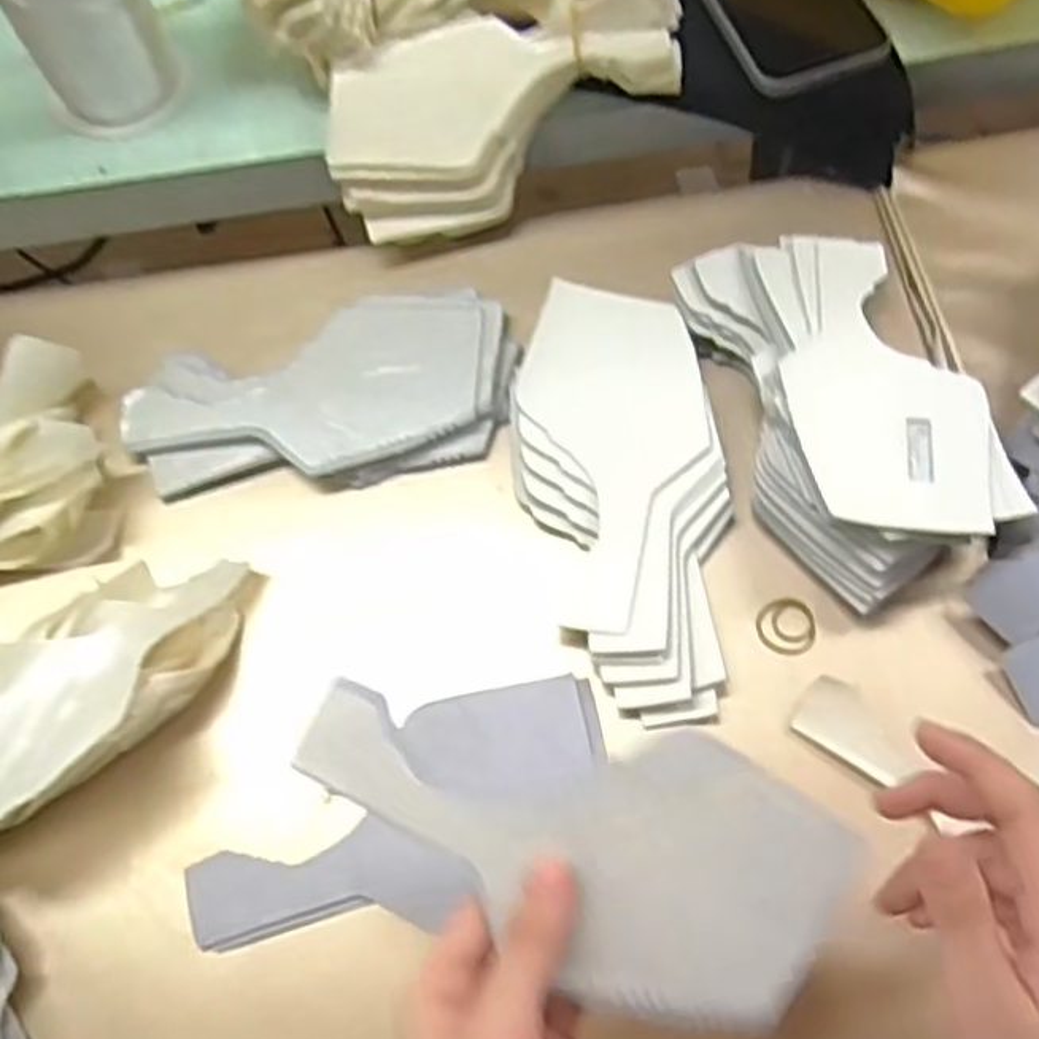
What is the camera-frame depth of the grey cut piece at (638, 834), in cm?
32.4
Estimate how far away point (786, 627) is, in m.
0.467
